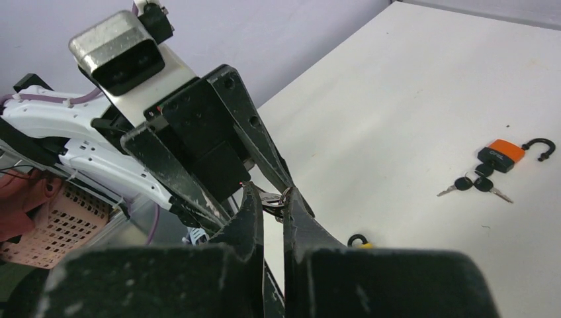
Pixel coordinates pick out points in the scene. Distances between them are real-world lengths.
### Pixel (334, 121) to pixel (425, 23), how far? Use a full sentence.
Taking depth into account, pixel (334, 121) and pixel (425, 23) are 35.7 centimeters apart.

### Camera distance of pixel (334, 121)? Use a full sentence.
The photo places pixel (334, 121) at a depth of 66.2 centimeters.

### Compare the depth of pixel (372, 67) and pixel (67, 273). Which is farther? Use a full sentence.
Depth comparison of pixel (372, 67) and pixel (67, 273): the farther is pixel (372, 67).

### Estimate the camera's range to pixel (274, 101). Use a full sentence.
Measured from the camera, pixel (274, 101) is 81.4 centimeters away.

### Where along the depth axis is pixel (425, 23), counting from the camera? Use a full sentence.
Along the camera's viewing axis, pixel (425, 23) is 71.7 centimeters out.

### Which sits further from the lens, pixel (405, 284) or pixel (42, 229)? Use a full sentence.
From the camera's viewpoint, the farther of pixel (42, 229) and pixel (405, 284) is pixel (42, 229).

